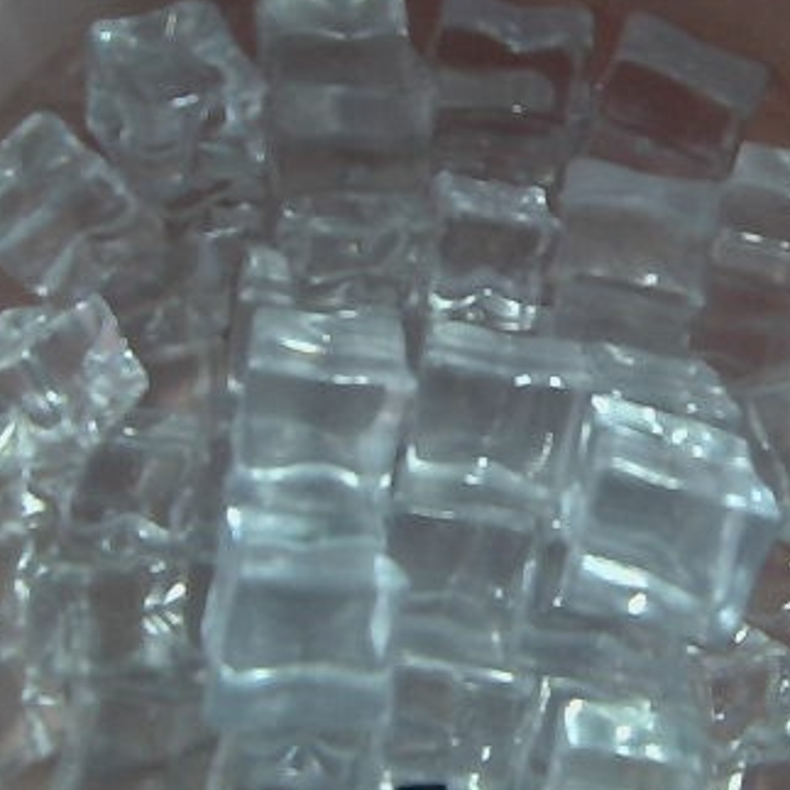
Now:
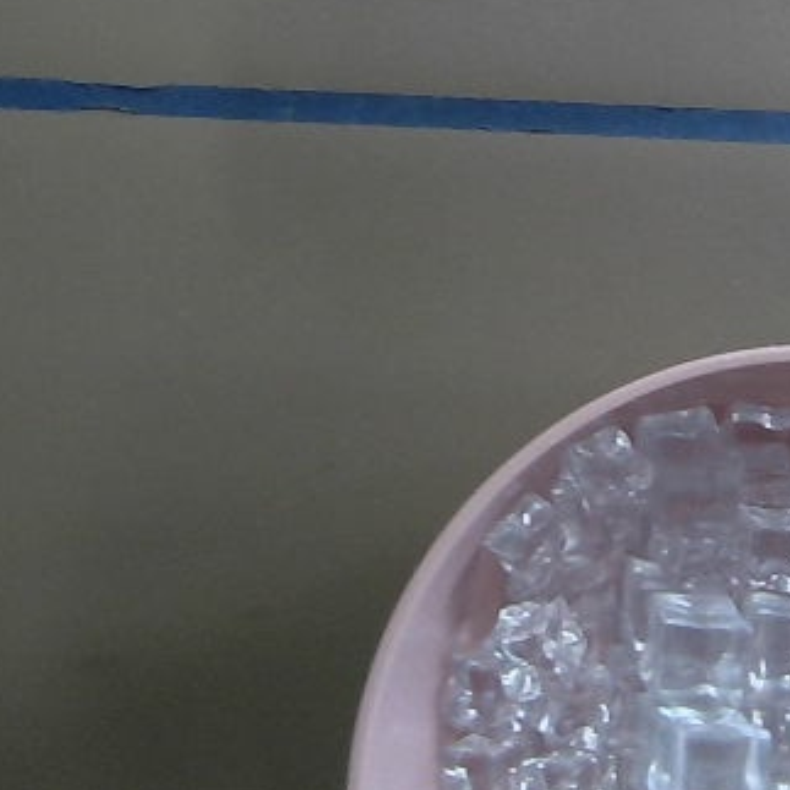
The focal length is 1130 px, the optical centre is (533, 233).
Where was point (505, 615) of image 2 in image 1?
[2, 321]
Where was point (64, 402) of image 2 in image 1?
out of view
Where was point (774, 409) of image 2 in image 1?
[521, 11]
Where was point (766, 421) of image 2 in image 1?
[506, 35]
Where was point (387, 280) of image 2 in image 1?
out of view
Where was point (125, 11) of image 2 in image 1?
out of view
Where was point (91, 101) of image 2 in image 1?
out of view
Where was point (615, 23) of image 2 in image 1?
out of view
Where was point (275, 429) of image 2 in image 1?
out of view
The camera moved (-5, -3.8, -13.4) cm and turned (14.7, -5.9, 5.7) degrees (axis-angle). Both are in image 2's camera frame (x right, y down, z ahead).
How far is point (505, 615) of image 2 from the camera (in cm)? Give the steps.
Same point in image 1: (2, 321)
Lens distortion: small
Without the rotation = (2, 321) rotated by (-14.7, 5.9, -5.7) degrees = (137, 664)
Shift in x = 137 − 505 = -368 px
Pixels from centre = 137 − 533 = -396 px
Depth = (focal length × move right − pixels from centre × move ahead) ÷ shift = (1130 × (-5) − (-396) × (-13.4)) ÷ (-368) = (-5650 − 5306.4) ÷ (-368) = -10956.4 ÷ (-368) = 29.8 cm
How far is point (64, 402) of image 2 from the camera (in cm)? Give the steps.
Same point in image 1: out of view, so can't triangulate
Estimated depth ≈ 34.6 cm
